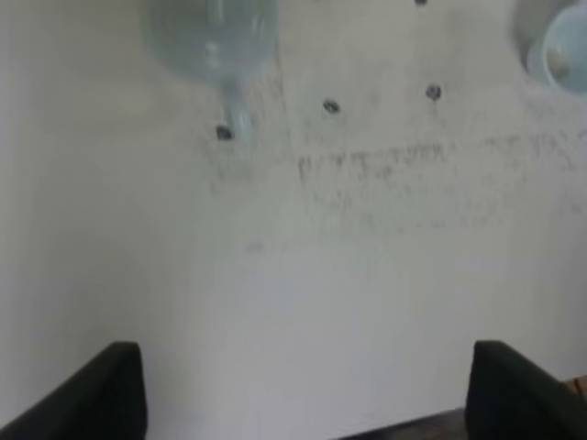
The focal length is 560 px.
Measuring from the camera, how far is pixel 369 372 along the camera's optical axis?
39.6 centimetres

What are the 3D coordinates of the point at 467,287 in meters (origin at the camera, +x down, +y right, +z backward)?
(0.050, 0.125, -0.405)

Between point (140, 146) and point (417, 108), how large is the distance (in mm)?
184

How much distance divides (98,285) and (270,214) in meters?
0.115

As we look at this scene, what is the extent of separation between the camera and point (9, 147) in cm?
32.6

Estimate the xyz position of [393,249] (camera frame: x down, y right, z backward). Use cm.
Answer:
(2.2, 6.9, -38.8)

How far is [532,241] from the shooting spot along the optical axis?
41.2 cm

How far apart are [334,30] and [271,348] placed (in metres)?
0.213

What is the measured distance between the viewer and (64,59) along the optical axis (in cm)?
32.7

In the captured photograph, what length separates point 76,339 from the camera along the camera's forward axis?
348 millimetres

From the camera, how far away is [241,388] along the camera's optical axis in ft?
1.235

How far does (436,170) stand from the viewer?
15.27 inches

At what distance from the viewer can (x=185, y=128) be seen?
34.6cm

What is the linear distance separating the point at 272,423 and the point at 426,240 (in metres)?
0.164

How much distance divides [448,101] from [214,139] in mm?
162

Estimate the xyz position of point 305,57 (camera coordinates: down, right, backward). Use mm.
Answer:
(-102, 8, -357)

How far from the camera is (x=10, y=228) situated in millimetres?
331

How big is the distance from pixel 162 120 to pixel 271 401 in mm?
199
